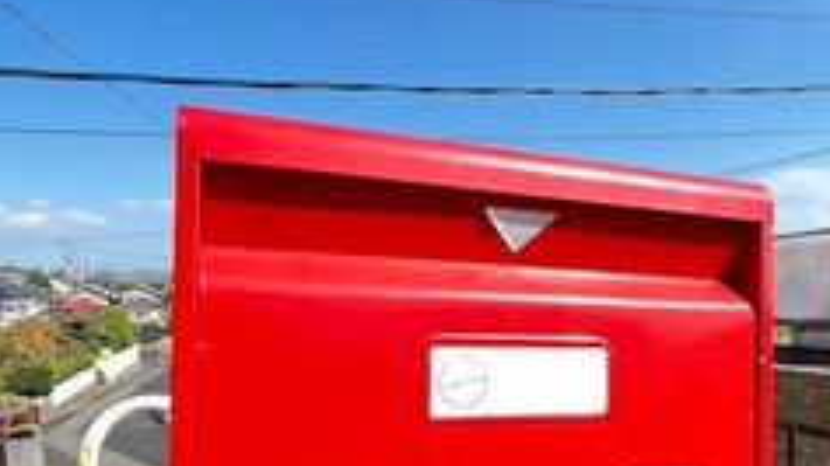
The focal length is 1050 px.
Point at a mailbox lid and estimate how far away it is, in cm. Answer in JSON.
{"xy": [390, 345], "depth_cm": 64.8}
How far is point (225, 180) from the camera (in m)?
0.617
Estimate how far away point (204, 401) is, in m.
0.613
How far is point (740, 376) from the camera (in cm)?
74.9
